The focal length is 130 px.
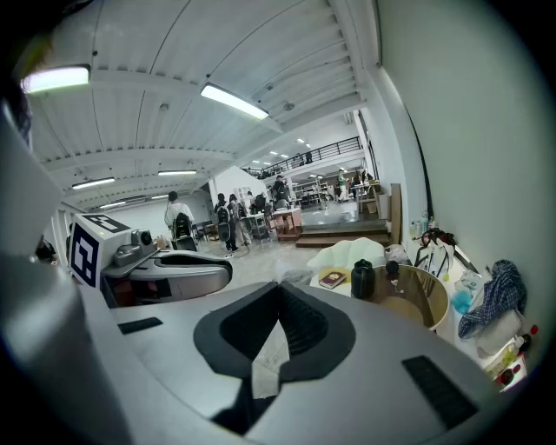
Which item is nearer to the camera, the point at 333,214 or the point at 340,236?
the point at 340,236

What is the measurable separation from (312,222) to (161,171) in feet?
14.755

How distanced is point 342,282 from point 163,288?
132.2 cm

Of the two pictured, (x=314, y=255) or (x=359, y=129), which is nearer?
(x=314, y=255)

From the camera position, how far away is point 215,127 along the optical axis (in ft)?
7.476

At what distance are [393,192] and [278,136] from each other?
2752mm

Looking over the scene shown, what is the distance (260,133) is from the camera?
3.017 metres

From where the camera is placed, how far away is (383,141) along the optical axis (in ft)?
5.448

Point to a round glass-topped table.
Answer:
(438, 299)

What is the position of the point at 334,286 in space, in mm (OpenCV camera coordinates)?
(481, 598, 1051)

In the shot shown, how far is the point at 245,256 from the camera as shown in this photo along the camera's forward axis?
2.884m

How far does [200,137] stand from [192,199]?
339.3 cm

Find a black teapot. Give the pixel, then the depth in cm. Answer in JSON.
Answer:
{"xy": [362, 281], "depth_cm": 57.1}

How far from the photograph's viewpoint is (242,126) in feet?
8.283

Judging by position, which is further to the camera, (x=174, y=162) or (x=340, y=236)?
(x=174, y=162)

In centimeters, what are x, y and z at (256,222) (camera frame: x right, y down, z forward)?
(-68.3, 11.4, 386.4)

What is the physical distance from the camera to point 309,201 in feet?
18.266

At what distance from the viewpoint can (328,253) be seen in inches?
61.00

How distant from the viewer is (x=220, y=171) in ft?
14.861
